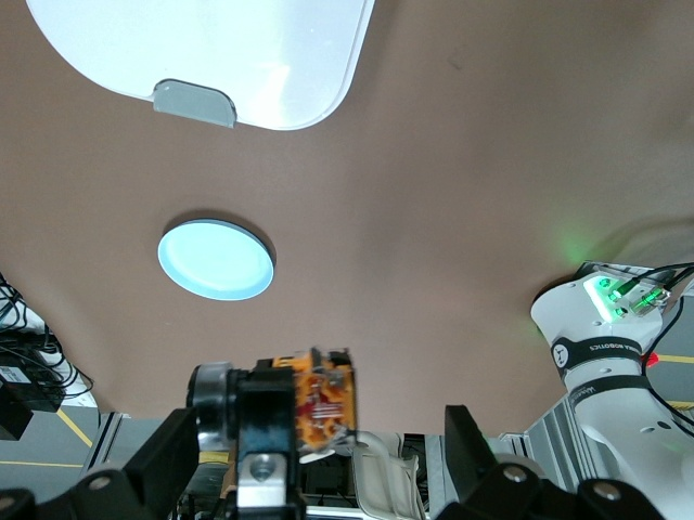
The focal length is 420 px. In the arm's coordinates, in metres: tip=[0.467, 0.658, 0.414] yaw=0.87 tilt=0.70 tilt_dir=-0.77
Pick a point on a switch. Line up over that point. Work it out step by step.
Switch: at (317, 405)
Spot straight below the gripper: (353, 38)
Offset right in the picture ≈ -0.004 m
Offset up in the picture ≈ -0.022 m
Picture right, in the arm's axes = (cos(yaw), sin(yaw)) = (cos(0.87), sin(0.87)) = (0.645, 0.764)
Picture up, in the arm's axes = (-sin(yaw), cos(yaw)) = (-0.764, 0.645)
Move = offset right * picture right + offset up * picture up = -0.004 * (0.645, 0.764) + (-0.022) * (-0.764, 0.645) = (0.014, -0.017) m
New position = tip + move = (0.467, 0.658) + (0.014, -0.017) = (0.481, 0.641) m
Length of the move = sqrt(0.014^2 + (-0.017)^2) = 0.022 m
Lined up before moving (within 0.02 m)? 0.022 >= 0.02, so no
